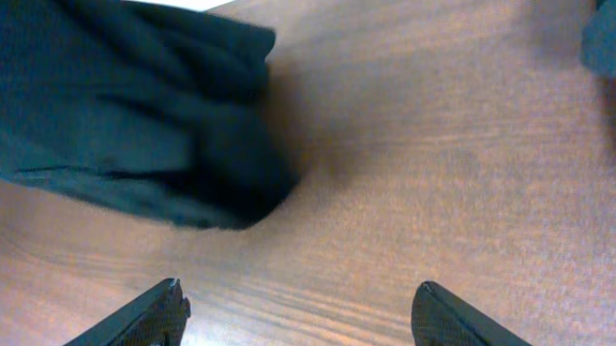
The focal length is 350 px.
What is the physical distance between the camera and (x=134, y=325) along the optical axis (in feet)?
0.218

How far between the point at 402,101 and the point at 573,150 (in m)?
0.138

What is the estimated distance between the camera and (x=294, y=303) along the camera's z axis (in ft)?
1.055

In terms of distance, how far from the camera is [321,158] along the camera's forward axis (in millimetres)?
354

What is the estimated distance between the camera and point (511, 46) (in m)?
0.295

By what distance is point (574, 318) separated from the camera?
226mm

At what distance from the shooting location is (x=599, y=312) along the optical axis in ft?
0.726

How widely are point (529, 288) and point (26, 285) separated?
70.4 cm

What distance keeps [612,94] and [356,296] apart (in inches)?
9.53

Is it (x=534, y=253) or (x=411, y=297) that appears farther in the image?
(x=411, y=297)

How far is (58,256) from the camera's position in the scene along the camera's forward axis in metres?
0.537

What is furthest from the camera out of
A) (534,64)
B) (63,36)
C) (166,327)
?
(534,64)

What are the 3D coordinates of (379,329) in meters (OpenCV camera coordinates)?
(0.057, 0.125, 0.279)

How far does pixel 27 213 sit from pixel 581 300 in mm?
810

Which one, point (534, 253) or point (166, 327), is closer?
point (166, 327)

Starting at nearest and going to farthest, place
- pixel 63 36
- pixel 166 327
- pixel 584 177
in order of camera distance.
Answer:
pixel 166 327 → pixel 63 36 → pixel 584 177

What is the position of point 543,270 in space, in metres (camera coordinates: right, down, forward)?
(0.161, 0.067, 0.240)

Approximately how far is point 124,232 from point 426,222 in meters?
0.400

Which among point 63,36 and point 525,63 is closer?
point 63,36

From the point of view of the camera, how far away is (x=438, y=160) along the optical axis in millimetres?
297

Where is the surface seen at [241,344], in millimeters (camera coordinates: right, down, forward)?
(-64, 166, 335)

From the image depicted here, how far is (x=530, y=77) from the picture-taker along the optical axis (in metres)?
0.280
